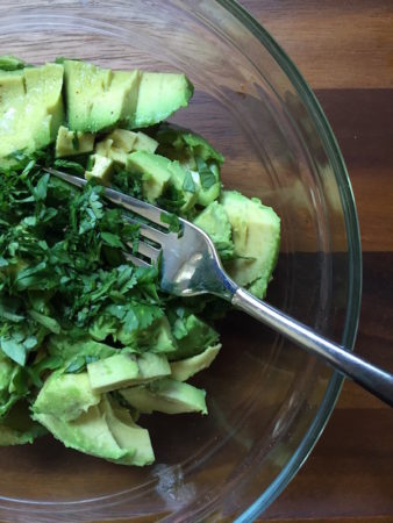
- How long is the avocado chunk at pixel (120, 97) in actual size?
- It measures roughly 4.8 cm.
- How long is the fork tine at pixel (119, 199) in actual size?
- It measures roughly 5.1 cm.
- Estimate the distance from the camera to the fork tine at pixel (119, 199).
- That's 35.0 cm.
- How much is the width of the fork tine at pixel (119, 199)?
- Roughly 0.5 cm.
